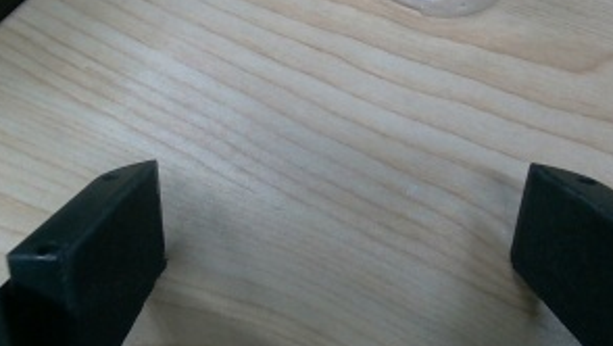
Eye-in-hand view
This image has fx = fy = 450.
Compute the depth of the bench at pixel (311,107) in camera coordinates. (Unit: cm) approx. 11.9 cm
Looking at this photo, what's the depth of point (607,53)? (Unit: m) approx. 0.130 m
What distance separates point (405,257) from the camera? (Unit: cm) approx. 10.1 cm
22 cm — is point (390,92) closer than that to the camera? yes
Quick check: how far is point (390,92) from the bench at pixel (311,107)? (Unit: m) approx. 0.022 m
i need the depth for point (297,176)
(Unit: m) approx. 0.110 m
